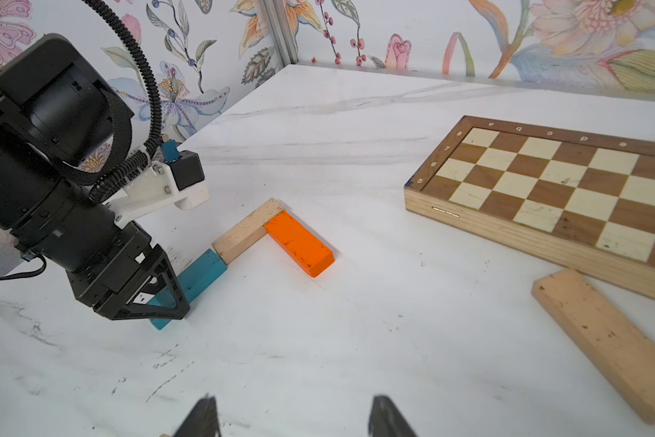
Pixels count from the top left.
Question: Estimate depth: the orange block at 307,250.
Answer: I'd say 34.1 centimeters.

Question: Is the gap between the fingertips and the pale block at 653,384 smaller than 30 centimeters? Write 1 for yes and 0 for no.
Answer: 1

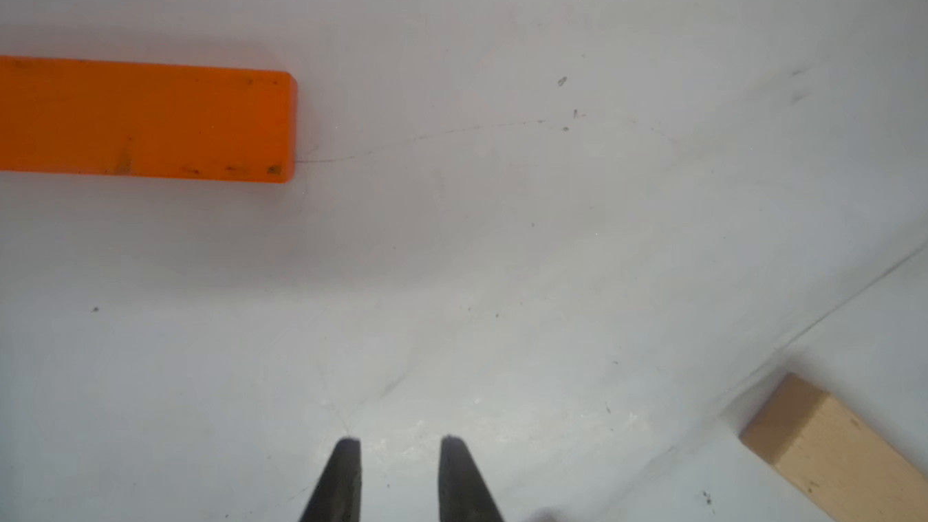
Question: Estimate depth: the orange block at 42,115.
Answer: I'd say 12.5 centimeters.

